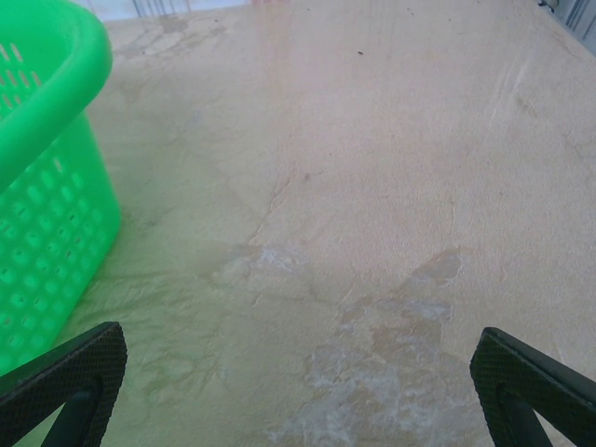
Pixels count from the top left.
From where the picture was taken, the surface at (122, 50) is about 33.1 centimetres away.
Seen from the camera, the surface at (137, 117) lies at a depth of 26.5 centimetres.
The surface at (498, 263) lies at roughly 17.2 centimetres from the camera.
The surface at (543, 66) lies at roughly 26.6 centimetres from the camera.
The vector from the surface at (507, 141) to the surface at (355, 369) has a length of 16.8 centimetres.
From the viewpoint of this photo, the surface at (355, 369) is 14.8 centimetres away.
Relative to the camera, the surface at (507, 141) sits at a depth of 22.1 centimetres.
